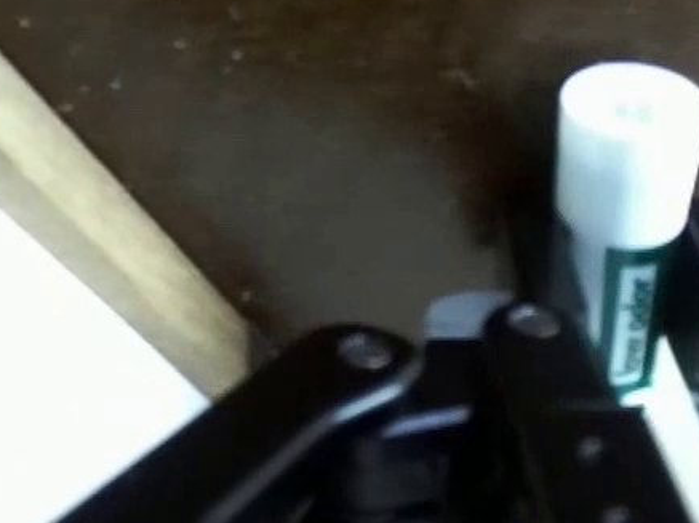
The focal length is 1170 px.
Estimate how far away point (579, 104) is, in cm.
15.3
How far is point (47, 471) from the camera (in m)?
0.157
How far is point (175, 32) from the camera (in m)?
0.152
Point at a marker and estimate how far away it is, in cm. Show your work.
Location: (631, 107)
Endpoints: (558, 213), (677, 236)
Size in pixels = sqrt((677 - 558)**2 + (236 - 213)**2) = 121 px
Actual size ~ 1.6 cm
Depth = focal length * actual size / size in pixels = 1170 * 1.6 / 121 = 15.5 cm
